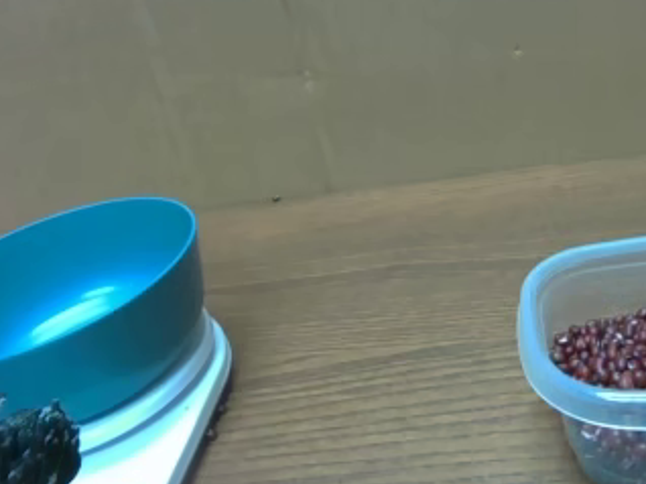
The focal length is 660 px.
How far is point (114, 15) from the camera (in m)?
0.60
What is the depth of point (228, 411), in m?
0.39
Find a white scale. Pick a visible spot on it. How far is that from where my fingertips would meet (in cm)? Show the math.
Where the fingertips would meet: pixel (399, 444), depth ≈ 9.5 cm
White scale: pixel (143, 440), depth ≈ 34.4 cm
Ahead = object depth - fingertip depth = 34.4 - 9.5 = 24.9 cm
Right of the fingertips ≈ -13.5 cm
Down from the fingertips ≈ 9.0 cm
Distance = √(ahead² + right² + down²) = √(24.9² + (-13.5)² + 9.0²) = 29.7 cm
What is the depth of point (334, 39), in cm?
58.7
